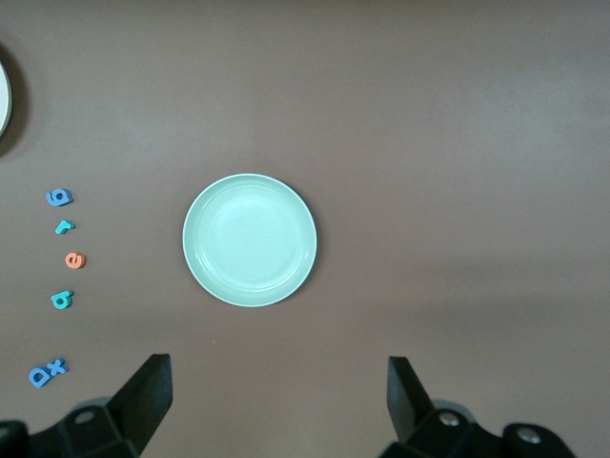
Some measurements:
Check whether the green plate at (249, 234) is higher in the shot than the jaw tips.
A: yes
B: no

A

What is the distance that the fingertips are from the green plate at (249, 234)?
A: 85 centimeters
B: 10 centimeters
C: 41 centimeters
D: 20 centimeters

C

